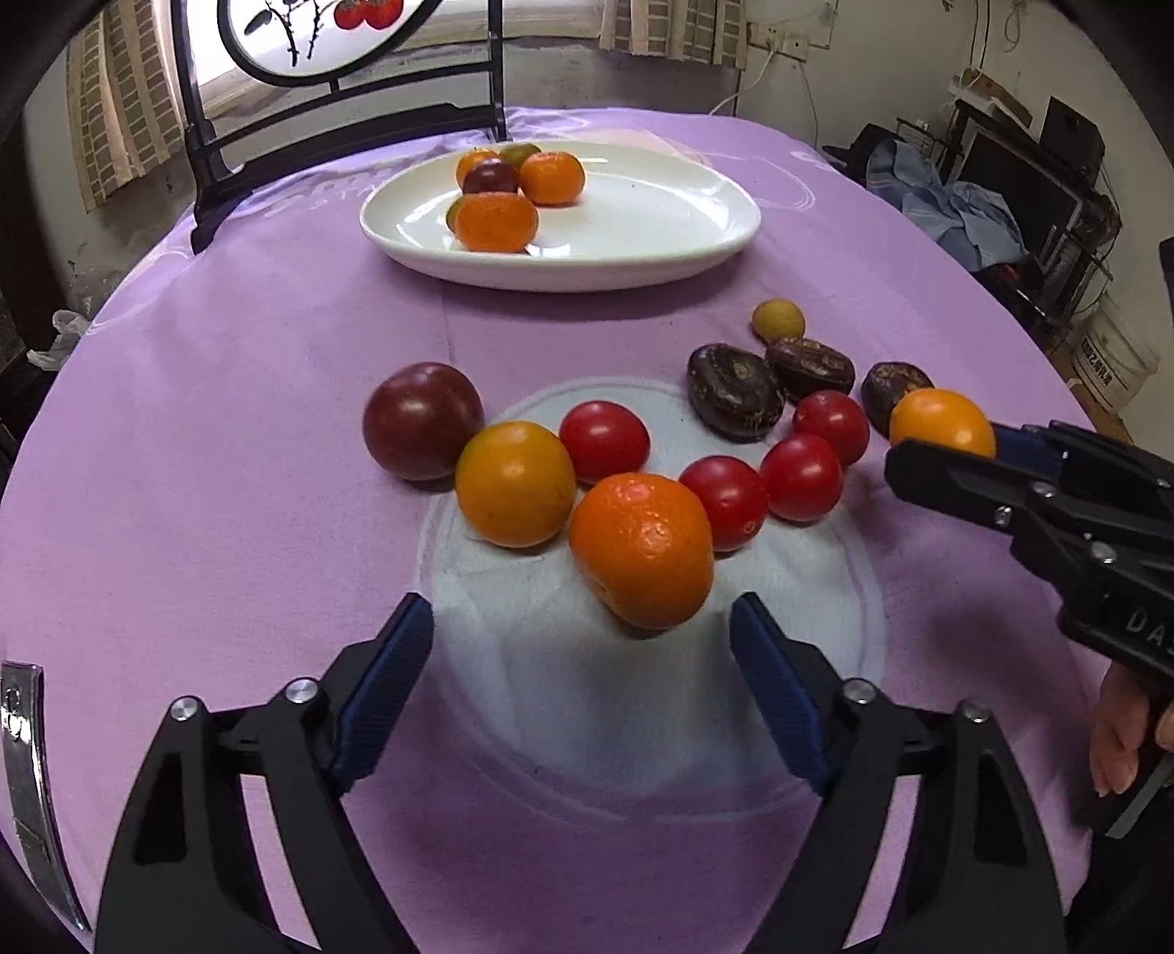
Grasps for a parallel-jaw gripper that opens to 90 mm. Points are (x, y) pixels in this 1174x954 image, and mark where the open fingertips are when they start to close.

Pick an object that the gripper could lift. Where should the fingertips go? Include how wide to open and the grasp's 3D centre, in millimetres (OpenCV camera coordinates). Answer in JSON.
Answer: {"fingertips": [[533, 534], [734, 610]], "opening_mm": 64, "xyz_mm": [15, 26, 128]}

